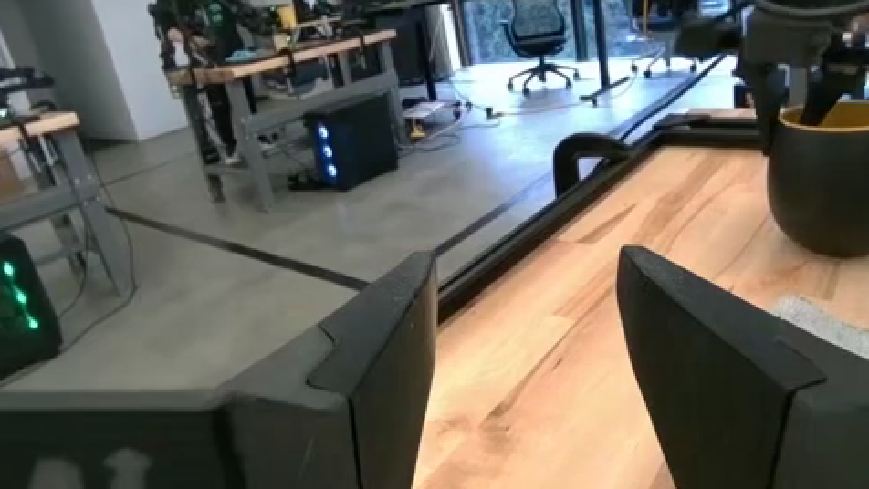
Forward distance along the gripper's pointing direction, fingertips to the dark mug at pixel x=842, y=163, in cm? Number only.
30.7

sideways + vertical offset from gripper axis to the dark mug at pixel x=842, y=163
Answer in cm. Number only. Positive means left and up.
-25.9, -8.4

